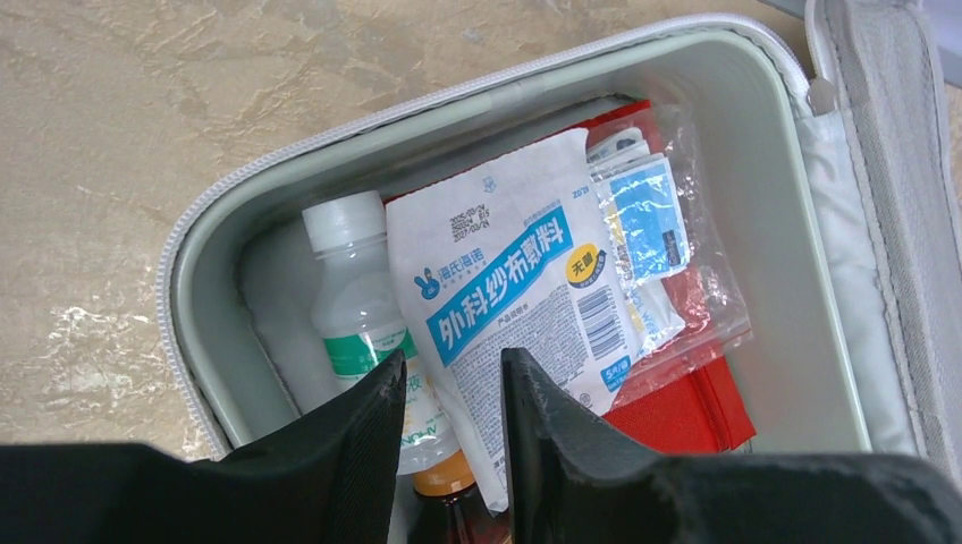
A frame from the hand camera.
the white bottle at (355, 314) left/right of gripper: left
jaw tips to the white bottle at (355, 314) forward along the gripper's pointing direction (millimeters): 19
